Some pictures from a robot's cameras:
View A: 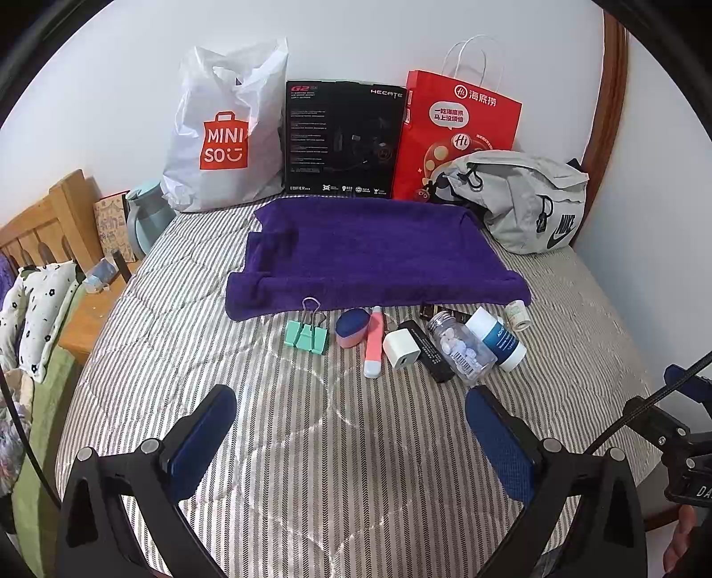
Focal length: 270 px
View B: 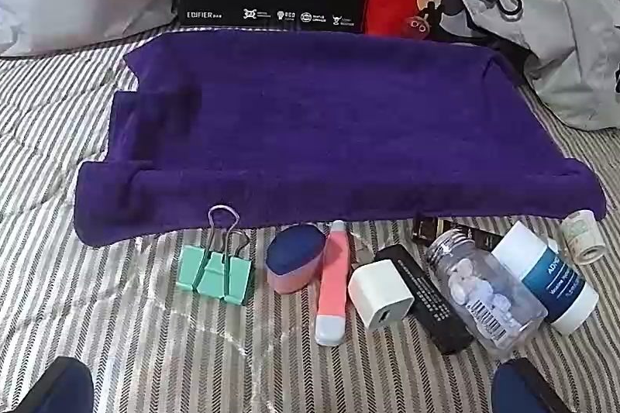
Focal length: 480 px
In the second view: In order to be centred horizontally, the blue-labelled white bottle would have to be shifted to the left.
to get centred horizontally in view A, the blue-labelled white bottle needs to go left.
